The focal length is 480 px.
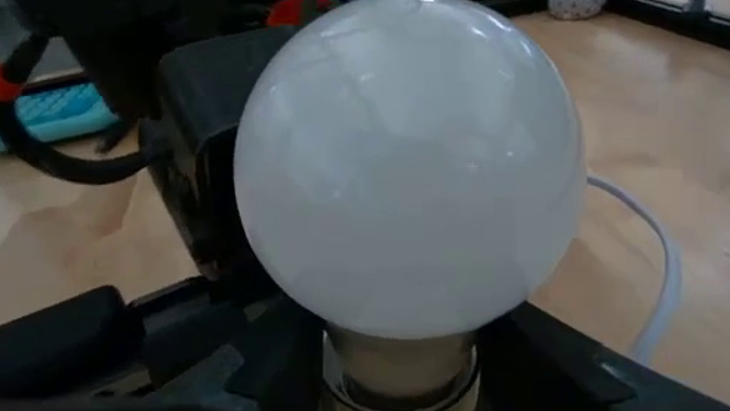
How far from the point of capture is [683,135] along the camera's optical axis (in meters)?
0.33

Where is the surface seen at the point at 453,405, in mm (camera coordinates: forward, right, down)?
(98, 18, 41)

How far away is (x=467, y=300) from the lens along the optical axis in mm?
68

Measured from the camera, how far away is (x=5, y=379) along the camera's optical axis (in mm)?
121

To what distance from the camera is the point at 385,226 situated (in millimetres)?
65

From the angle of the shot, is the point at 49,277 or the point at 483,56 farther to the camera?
the point at 49,277

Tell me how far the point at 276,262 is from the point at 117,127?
0.44 metres

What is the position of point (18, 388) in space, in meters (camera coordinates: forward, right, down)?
(0.122, -0.091, 0.048)

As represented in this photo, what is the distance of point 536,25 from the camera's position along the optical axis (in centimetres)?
55.2

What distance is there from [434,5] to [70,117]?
455 millimetres

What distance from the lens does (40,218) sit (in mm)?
340

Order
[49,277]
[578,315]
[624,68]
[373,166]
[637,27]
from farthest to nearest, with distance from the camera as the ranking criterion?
[637,27]
[624,68]
[49,277]
[578,315]
[373,166]

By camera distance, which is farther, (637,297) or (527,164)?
(637,297)

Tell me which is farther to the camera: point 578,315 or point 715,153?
point 715,153

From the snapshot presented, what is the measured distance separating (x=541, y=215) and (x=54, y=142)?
0.49 m

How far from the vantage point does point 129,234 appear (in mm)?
308

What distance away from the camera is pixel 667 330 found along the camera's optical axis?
0.21m

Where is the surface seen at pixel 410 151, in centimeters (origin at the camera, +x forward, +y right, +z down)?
(6.5, 0.6, -0.7)

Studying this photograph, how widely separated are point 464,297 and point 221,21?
14.6 cm

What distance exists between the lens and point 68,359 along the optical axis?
127 mm

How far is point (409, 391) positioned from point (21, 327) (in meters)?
0.12

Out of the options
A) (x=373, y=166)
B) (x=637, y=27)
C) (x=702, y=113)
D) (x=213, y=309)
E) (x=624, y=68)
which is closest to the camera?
(x=373, y=166)
